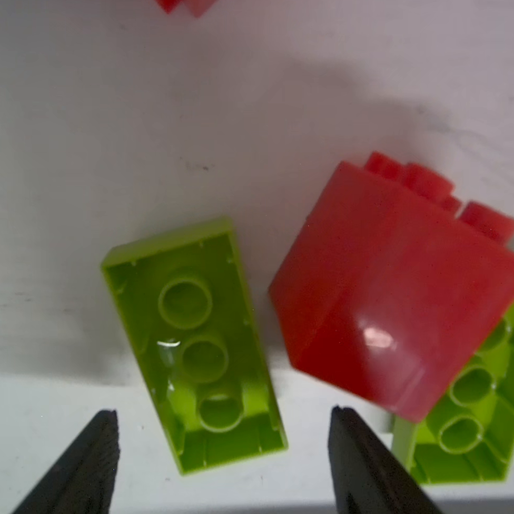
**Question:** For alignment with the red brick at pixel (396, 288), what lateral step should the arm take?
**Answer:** 3.2 cm right.

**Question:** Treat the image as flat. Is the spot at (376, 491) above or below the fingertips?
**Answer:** Below.

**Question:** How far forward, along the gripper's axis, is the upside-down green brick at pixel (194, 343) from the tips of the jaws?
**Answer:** About 0.8 cm.

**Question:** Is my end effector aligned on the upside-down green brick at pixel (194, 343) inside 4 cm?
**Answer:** Yes.

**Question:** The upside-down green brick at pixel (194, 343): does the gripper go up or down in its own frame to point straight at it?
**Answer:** Up.

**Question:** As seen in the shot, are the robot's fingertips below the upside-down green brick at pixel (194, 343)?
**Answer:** Yes.

